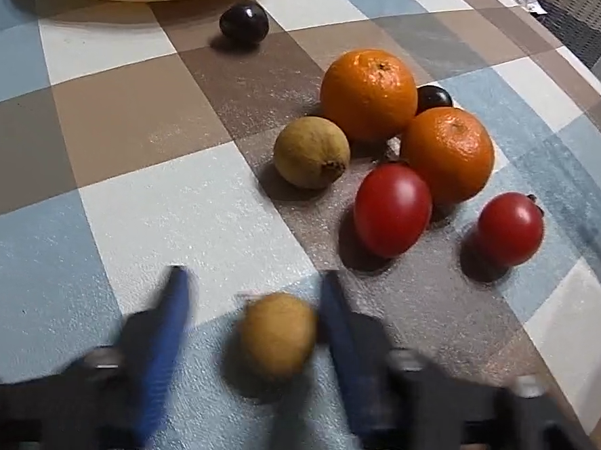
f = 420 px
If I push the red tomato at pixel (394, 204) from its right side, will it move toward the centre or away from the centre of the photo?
Toward the centre.
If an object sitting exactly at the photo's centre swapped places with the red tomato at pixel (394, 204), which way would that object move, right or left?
Right.
